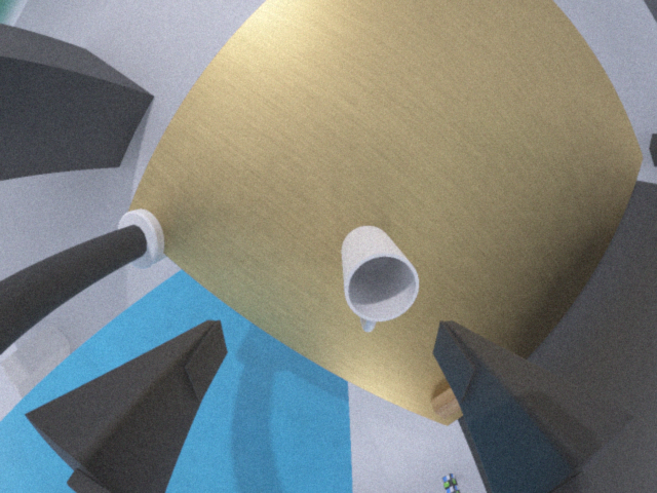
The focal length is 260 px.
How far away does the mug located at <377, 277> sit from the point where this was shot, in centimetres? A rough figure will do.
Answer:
31
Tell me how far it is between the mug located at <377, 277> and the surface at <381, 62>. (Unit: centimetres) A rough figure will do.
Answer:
27
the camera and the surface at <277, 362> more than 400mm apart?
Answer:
yes
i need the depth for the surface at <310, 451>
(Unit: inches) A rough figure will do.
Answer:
21
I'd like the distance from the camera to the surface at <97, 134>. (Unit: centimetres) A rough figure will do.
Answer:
62
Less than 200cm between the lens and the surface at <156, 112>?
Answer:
yes
